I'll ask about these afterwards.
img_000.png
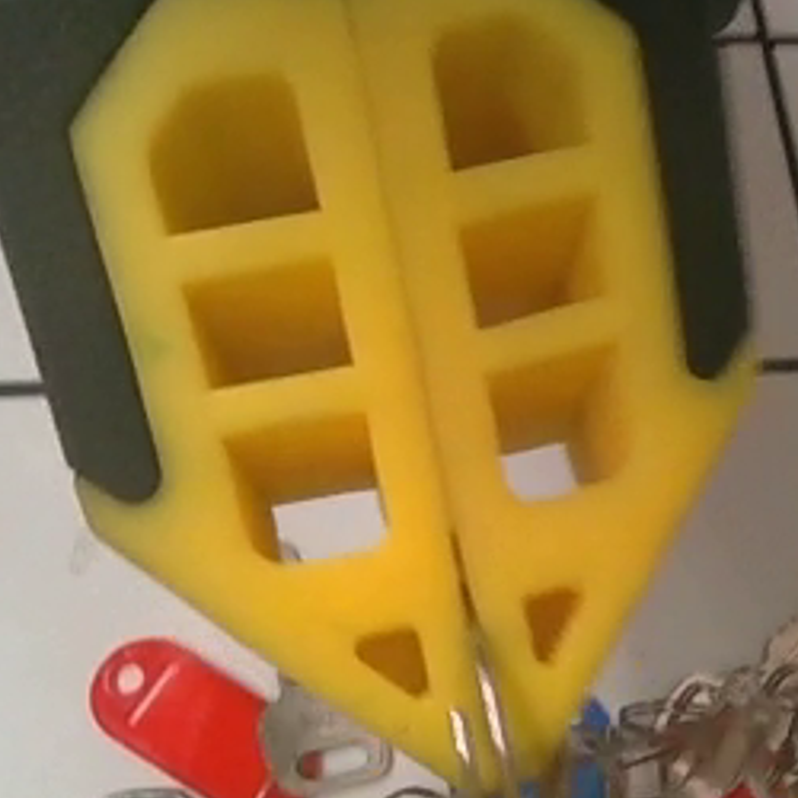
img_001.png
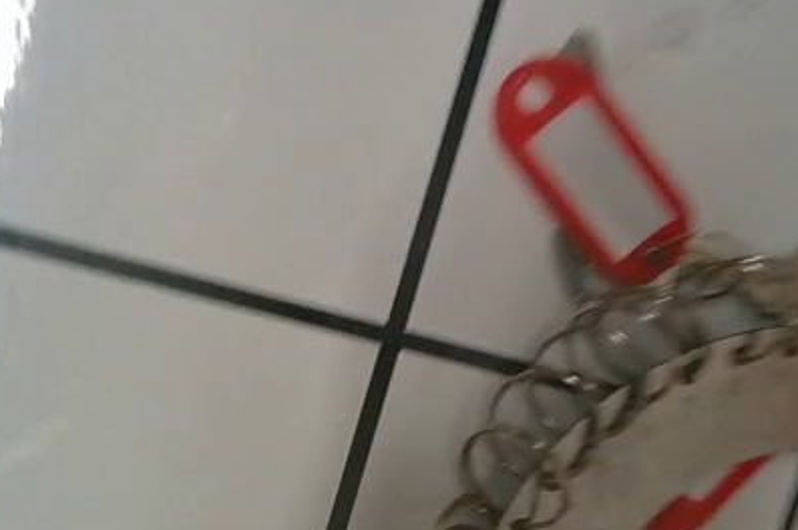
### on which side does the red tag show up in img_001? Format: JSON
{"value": "right"}

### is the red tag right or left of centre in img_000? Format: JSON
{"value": "left"}

